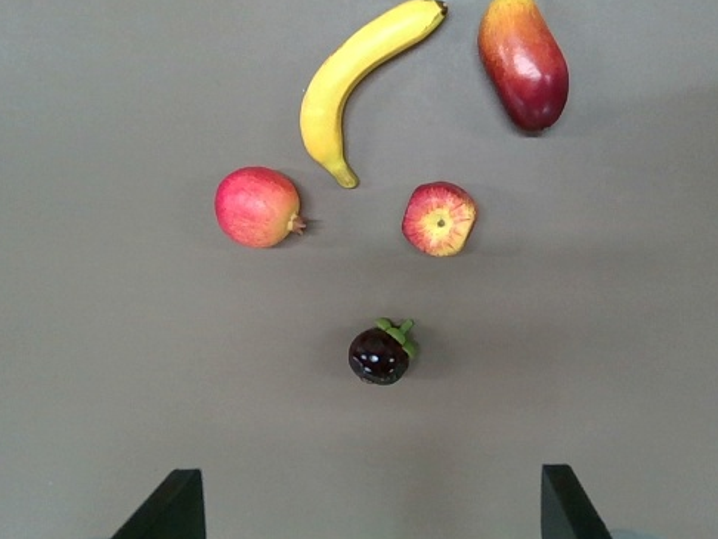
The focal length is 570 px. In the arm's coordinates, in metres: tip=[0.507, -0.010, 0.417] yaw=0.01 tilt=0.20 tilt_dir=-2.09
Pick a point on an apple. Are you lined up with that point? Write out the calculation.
Apple: pixel (439, 220)
Where the gripper would land: (442, 227)
Error right in the image ≈ -0.003 m
Error up in the image ≈ 0.006 m
Image right, in the arm's axes = (cos(yaw), sin(yaw)) = (cos(0.01), sin(0.01)) = (1.000, 0.010)
Image up, in the arm's axes = (-sin(yaw), cos(yaw)) = (-0.010, 1.000)
Move = error right × image right + error up × image up = -0.003 × (1.000, 0.010) + 0.006 × (-0.010, 1.000) = (-0.003, 0.006) m
Goal = tip + move = (0.507, -0.010) + (-0.003, 0.006) = (0.504, -0.004) m
Distance to move = √((-0.003)² + 0.006²) = 0.007 m
Lined up (within 0.02 m)? 0.007 < 0.02, so yes
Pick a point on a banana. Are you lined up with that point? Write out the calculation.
Banana: pixel (402, 27)
Where the gripper would land: (442, 227)
Error right in the image ≈ -0.035 m
Error up in the image ≈ 0.171 m
Image right, in the arm's axes = (cos(yaw), sin(yaw)) = (cos(0.01), sin(0.01)) = (1.000, 0.010)
Image up, in the arm's axes = (-sin(yaw), cos(yaw)) = (-0.010, 1.000)
Move = error right × image right + error up × image up = -0.035 × (1.000, 0.010) + 0.171 × (-0.010, 1.000) = (-0.037, 0.171) m
Goal = tip + move = (0.507, -0.010) + (-0.037, 0.171) = (0.470, 0.161) m
Distance to move = √((-0.037)² + 0.171²) = 0.175 m
Lined up (within 0.02 m)? 0.175 ≥ 0.02, so no
